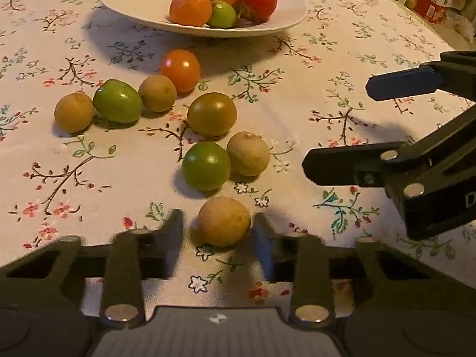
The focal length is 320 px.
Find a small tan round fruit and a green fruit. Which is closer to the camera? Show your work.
Small tan round fruit: at (223, 218), depth ≈ 14.4 cm
Green fruit: at (117, 101), depth ≈ 19.7 cm
Depths: 14.4 < 19.7
Closer to the camera: small tan round fruit
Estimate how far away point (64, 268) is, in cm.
7.6
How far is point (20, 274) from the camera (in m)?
0.072
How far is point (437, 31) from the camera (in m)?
1.423
